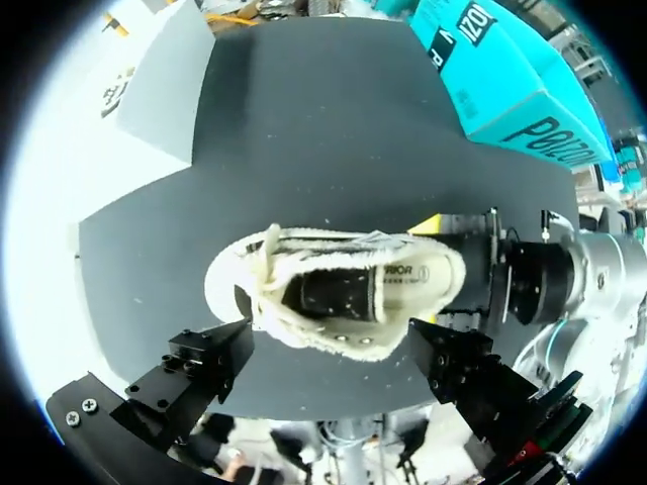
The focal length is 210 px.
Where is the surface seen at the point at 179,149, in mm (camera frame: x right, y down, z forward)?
(-178, -118, 187)

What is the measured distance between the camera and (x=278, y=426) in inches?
27.67

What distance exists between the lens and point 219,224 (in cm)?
22.5

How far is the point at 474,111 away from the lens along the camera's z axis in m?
0.19

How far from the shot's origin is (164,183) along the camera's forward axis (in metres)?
0.22

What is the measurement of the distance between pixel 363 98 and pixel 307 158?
4.41 inches

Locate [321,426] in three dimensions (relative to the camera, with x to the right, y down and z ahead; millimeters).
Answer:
(-36, 874, 778)

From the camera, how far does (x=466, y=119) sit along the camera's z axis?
0.683ft

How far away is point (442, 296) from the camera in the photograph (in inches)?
7.58

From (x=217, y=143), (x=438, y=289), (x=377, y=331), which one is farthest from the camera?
(x=217, y=143)

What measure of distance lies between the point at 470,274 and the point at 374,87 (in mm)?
277

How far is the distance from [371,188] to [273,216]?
11.2 centimetres

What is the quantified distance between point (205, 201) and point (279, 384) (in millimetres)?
252

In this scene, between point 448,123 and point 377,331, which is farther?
point 448,123

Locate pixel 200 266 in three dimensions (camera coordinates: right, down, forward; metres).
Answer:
(-0.157, 0.021, 0.226)

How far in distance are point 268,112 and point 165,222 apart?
19.6 cm

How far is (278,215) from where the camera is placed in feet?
0.74

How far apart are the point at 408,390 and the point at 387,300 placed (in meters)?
0.17

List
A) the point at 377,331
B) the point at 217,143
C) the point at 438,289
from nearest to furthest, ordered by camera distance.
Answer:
the point at 377,331
the point at 438,289
the point at 217,143

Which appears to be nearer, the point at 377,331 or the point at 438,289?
the point at 377,331

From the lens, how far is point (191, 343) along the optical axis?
0.06 m

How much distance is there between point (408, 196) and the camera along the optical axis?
0.748ft

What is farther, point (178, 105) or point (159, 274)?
point (159, 274)
